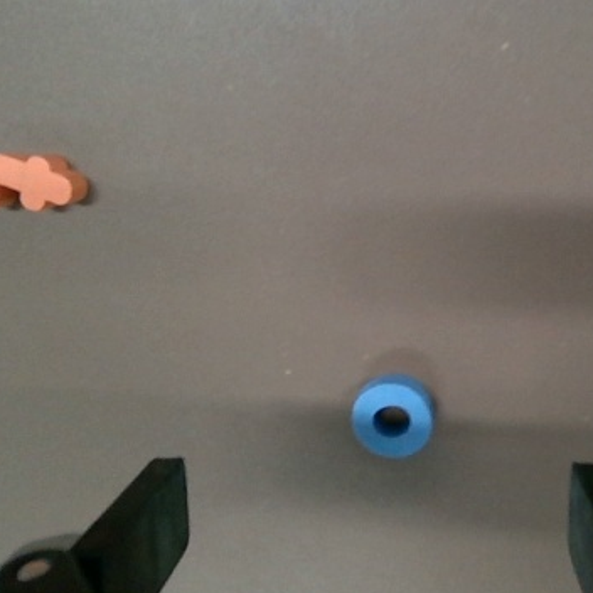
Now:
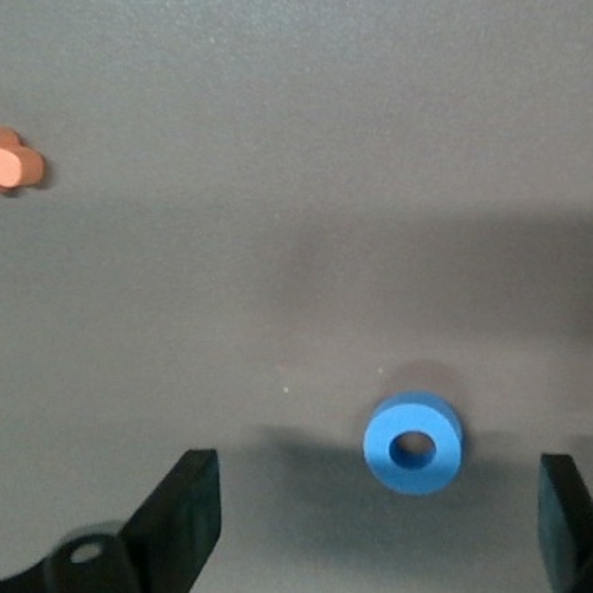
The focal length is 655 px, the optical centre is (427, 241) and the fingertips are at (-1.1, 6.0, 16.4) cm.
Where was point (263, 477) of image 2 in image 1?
[266, 444]
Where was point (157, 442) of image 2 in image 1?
[179, 414]
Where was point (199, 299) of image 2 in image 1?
[216, 294]
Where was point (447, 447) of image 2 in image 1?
[420, 419]
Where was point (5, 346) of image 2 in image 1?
[51, 334]
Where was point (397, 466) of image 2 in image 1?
[379, 434]
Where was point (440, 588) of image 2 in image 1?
[416, 535]
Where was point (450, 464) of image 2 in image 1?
[423, 432]
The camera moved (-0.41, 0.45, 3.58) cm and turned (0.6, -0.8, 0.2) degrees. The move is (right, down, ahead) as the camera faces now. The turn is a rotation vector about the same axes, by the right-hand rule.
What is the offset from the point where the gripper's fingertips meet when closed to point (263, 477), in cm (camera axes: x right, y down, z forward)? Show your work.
In image 1: (266, 444)
Lens distortion: small
With the camera's turn undone = (266, 444) rotated by (-0.6, 0.8, -0.2) degrees = (276, 451)
Disparity in y = 451 − 477 = -26 px
Pixels from centre = 451 − 241 = 210 px
Depth = (focal length × move down − pixels from centre × move ahead) / disparity = (655 × 0.45 − 210 × 3.58) / (-26) = (294.75 − 751.8) / (-26) = -457.05 / (-26) = 17.6 cm
Right of the camera = (x − centre x) × depth / focal length = (263 − 427) × 17.6 / 655 = -4.4 cm
Down from the camera = (y − centre y) × depth / focal length = (477 − 241) × 17.6 / 655 = 6.3 cm
From the fingertips = (right, down, depth) − fingertips = (-4.4, 6.3, 17.6) − (-1.1, 6.0, 16.4) = (-3.3, 0.3, 1.2) cm
Between the fingers? maybe
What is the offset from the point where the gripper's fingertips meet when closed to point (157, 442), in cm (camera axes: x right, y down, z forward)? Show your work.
In image 1: (179, 414)
Lens distortion: small
With the camera's turn undone = (179, 414) rotated by (-0.6, 0.8, -0.2) degrees = (189, 421)
Disparity in x = 189 − 157 = 32 px
Pixels from centre = 189 − 427 = -238 px
Depth = (focal length × move right − pixels from centre × move ahead) / disparity = (655 × (-0.41) − (-238) × 3.58) / 32 = (-268.55 − (-852.04)) / 32 = 583.49 / 32 = 18.2 cm
Right of the camera = (x − centre x) × depth / focal length = (157 − 427) × 18.2 / 655 = -7.5 cm
Down from the camera = (y − centre y) × depth / focal length = (442 − 241) × 18.2 / 655 = 5.6 cm
From the fingertips = (right, down, depth) − fingertips = (-7.5, 5.6, 18.2) − (-1.1, 6.0, 16.4) = (-6.4, -0.4, 1.8) cm
Between the fingers? no
